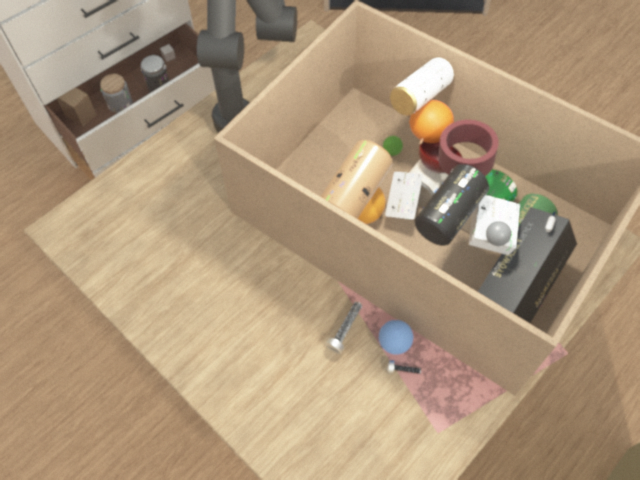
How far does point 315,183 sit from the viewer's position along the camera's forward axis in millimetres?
1275

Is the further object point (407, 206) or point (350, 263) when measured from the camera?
point (407, 206)

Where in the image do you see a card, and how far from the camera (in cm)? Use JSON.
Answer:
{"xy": [404, 195], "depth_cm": 118.8}

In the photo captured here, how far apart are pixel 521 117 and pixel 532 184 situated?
161mm

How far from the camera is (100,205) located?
125.8 centimetres

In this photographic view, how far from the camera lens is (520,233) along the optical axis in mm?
1071

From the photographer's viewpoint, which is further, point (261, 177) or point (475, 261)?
point (475, 261)

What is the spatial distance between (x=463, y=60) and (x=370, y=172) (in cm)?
26.6

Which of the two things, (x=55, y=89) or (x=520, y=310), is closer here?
(x=520, y=310)

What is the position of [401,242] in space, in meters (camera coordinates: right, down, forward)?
(0.149, 0.005, 1.207)

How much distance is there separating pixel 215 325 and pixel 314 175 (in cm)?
35.5

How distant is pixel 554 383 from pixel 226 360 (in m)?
1.141

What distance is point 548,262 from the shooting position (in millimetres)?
1041

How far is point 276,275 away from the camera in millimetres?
1179

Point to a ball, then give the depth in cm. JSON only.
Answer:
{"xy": [393, 145], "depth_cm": 127.5}

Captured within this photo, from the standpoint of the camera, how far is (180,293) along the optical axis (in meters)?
1.163

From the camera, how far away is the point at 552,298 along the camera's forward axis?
1147mm

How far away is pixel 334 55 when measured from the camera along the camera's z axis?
1.242m

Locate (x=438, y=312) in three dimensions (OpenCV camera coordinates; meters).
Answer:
(0.183, 0.112, 1.015)
